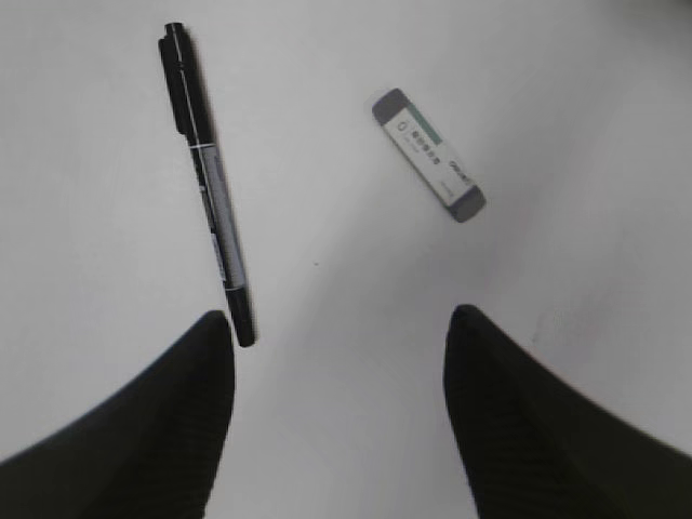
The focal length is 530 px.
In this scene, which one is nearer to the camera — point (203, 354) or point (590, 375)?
point (203, 354)

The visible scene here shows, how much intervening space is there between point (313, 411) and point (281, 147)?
123mm

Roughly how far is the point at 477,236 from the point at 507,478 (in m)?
0.162

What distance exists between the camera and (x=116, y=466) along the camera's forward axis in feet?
0.215

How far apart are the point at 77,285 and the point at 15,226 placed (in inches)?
1.40

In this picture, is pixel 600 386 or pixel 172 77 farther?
pixel 600 386

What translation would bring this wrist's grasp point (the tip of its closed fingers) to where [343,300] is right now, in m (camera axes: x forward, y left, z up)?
(0.120, 0.001, -0.002)

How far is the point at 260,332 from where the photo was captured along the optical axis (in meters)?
0.243

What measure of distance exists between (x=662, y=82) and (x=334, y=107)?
14.2 cm

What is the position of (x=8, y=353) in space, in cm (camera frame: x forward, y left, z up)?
(24.0, 15.3, -5.1)

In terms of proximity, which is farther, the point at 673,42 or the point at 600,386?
the point at 600,386

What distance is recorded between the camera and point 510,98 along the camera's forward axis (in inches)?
9.04

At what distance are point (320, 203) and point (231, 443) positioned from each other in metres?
0.121

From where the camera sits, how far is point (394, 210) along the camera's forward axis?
9.27 inches

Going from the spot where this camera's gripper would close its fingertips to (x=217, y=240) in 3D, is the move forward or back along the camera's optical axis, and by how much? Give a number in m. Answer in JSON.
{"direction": "forward", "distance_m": 0.106}

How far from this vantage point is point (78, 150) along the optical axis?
0.226 m

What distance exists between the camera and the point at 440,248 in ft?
0.785

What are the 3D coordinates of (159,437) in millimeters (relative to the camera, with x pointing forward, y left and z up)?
(76, 27, -28)

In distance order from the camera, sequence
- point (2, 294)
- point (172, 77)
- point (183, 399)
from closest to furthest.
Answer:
point (183, 399) → point (172, 77) → point (2, 294)

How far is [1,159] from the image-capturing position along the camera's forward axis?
0.226m

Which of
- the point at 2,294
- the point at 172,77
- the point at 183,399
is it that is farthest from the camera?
the point at 2,294

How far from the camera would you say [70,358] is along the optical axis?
0.242 m

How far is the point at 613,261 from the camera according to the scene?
243 mm

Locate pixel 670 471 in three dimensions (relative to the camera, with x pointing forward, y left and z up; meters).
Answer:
(0.063, -0.038, -0.027)

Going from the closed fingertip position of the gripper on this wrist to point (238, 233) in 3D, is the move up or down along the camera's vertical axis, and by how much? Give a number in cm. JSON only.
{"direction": "up", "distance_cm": 2.8}

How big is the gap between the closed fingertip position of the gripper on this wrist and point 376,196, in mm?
122

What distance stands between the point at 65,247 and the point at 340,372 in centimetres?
13.4
